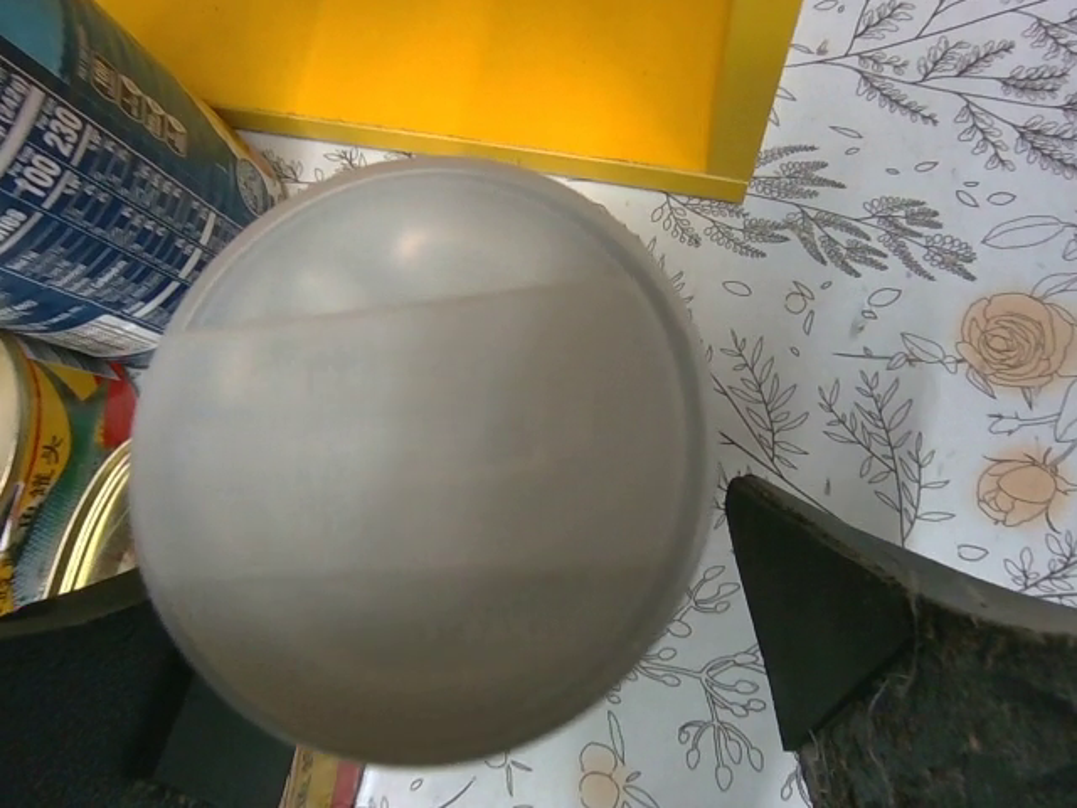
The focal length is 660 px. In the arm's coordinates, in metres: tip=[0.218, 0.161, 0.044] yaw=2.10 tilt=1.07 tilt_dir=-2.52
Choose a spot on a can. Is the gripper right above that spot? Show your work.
Can: at (128, 184)
Spot straight below the gripper: (541, 493)
Error right in the picture ~ -0.090 m
Error up in the picture ~ 0.070 m
Picture right, in the arm's axes = (cos(yaw), sin(yaw)) = (cos(2.10), sin(2.10)) = (-0.505, 0.863)
Picture up, in the arm's axes = (-sin(yaw), cos(yaw)) = (-0.863, -0.505)
Move = error right * picture right + error up * picture up = -0.090 * (-0.505, 0.863) + 0.070 * (-0.863, -0.505) = (-0.015, -0.113) m
Goal = tip + move = (0.218, 0.161) + (-0.015, -0.113) = (0.203, 0.048) m
Length of the move = sqrt((-0.015)**2 + (-0.113)**2) = 0.114 m
Lined up (within 0.02 m)? 0.114 >= 0.02, so no
